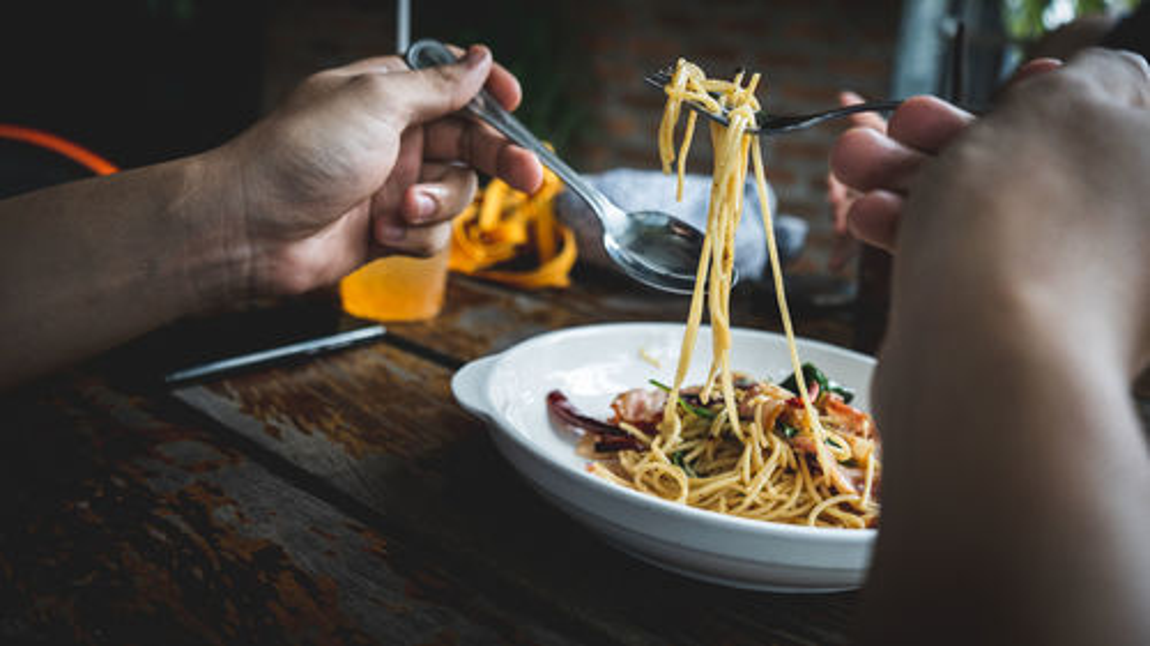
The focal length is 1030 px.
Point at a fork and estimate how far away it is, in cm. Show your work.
Location: (778, 120)
Edge pixels: (645, 79), (893, 109)
Size in the image = sqrt((893 - 645)^2 + (109 - 79)^2) = 250 px
Physical size ≈ 12.5 cm
Depth = focal length * physical size / size in the image = 1030 * 12.5 / 250 = 51.5 cm
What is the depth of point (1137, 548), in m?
0.292
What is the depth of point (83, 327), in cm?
52.9
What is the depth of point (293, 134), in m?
0.573
